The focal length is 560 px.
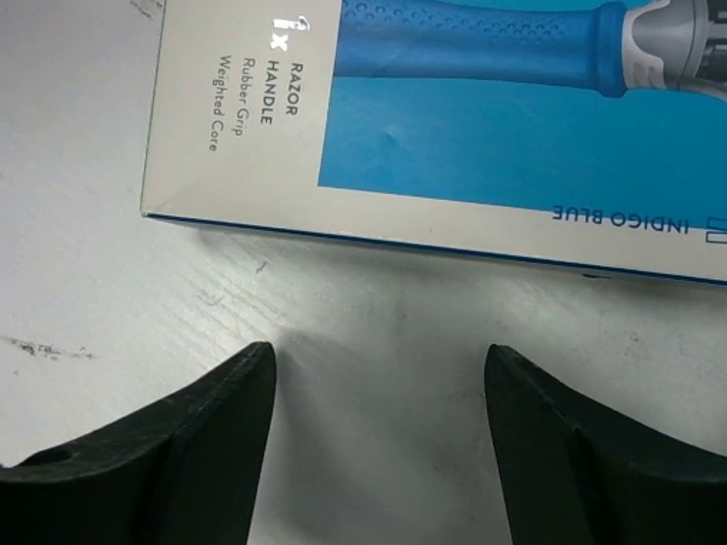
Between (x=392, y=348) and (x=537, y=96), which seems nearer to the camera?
(x=537, y=96)

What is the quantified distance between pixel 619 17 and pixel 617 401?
9.5 centimetres

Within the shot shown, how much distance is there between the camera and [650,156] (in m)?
0.116

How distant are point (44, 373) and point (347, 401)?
0.298 feet

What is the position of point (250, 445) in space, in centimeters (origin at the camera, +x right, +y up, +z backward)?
(-2.5, -3.8, -12.3)

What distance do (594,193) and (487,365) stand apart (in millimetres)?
50

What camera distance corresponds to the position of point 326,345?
0.158 meters

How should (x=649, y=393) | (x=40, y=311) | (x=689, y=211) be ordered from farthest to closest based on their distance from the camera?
(x=40, y=311)
(x=649, y=393)
(x=689, y=211)

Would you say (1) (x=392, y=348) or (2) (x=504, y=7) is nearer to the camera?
(2) (x=504, y=7)

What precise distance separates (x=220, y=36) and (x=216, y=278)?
0.215 ft

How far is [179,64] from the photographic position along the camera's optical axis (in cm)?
12.9

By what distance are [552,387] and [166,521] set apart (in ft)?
0.230

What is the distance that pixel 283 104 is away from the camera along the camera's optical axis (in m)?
0.126

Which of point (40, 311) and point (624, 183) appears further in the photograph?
point (40, 311)

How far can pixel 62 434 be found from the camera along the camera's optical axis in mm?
167

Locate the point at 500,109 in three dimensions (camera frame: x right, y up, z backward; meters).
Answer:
(0.030, 0.035, -0.121)

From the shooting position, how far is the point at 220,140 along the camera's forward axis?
0.419ft

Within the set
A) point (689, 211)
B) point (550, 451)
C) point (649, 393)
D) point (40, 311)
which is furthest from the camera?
point (40, 311)

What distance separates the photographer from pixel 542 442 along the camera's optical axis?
0.092 meters

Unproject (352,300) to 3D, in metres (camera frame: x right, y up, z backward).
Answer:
(-0.003, -0.008, -0.157)

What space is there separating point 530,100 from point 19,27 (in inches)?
5.97

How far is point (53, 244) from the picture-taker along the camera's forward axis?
6.61 inches

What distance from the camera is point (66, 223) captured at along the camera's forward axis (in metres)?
0.167
